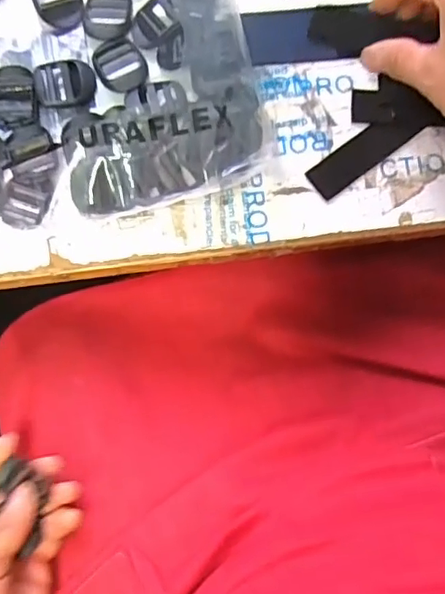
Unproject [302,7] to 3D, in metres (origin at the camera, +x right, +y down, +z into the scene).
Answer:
(0.053, -0.192, 0.399)

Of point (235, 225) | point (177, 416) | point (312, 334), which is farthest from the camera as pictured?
point (312, 334)

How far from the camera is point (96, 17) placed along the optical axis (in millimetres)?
383

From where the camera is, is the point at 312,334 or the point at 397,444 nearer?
the point at 397,444

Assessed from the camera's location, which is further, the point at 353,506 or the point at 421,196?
the point at 421,196

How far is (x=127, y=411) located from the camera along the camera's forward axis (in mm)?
399

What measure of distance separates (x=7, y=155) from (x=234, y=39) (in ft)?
0.544

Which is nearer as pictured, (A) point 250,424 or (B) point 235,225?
(B) point 235,225

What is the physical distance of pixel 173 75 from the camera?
37.9cm

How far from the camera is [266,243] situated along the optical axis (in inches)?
14.49

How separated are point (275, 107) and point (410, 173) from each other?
99mm

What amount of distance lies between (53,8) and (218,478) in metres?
0.332

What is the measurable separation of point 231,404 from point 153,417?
0.208 feet

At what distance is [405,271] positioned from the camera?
0.458 m

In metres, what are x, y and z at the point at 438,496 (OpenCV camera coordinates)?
(0.126, 0.117, 0.324)

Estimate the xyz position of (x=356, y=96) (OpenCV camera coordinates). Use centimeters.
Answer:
(8.7, -13.1, 39.0)

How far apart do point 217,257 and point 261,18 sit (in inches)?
6.43

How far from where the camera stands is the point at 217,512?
1.137 ft

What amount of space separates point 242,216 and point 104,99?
121 millimetres

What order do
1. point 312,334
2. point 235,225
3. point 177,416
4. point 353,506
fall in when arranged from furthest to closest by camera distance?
point 312,334, point 177,416, point 235,225, point 353,506

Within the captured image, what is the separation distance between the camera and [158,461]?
0.376 m

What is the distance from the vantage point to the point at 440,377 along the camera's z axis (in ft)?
1.350

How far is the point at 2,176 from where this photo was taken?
357 millimetres
